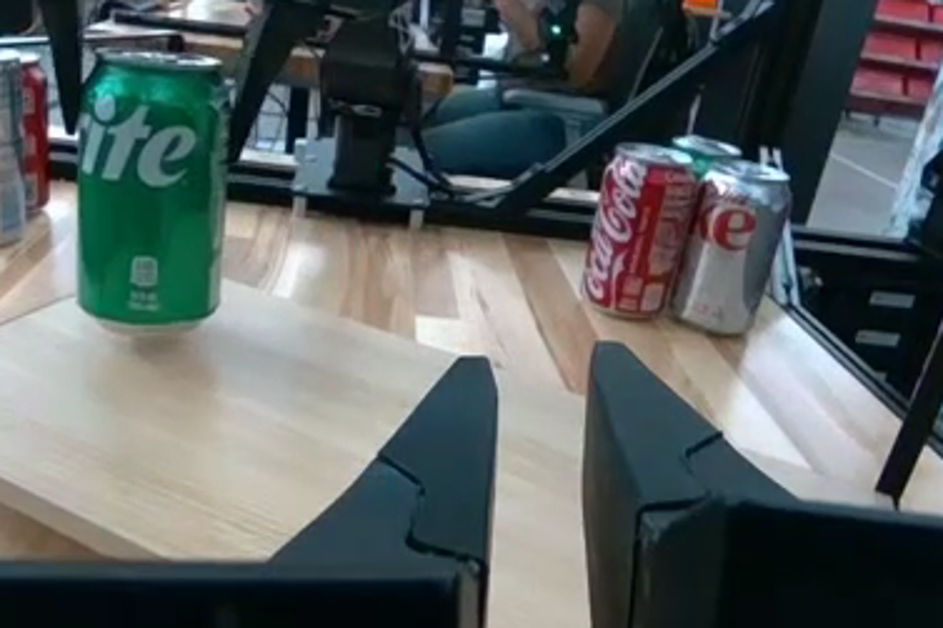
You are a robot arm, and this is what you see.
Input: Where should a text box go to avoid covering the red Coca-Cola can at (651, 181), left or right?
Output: Left
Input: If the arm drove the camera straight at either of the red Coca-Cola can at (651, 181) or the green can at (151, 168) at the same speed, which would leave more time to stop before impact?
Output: The red Coca-Cola can
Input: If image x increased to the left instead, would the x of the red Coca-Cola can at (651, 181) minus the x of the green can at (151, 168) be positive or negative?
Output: Negative
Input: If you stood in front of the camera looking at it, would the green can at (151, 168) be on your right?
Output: Yes
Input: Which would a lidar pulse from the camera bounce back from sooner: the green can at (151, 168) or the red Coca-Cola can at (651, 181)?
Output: The green can
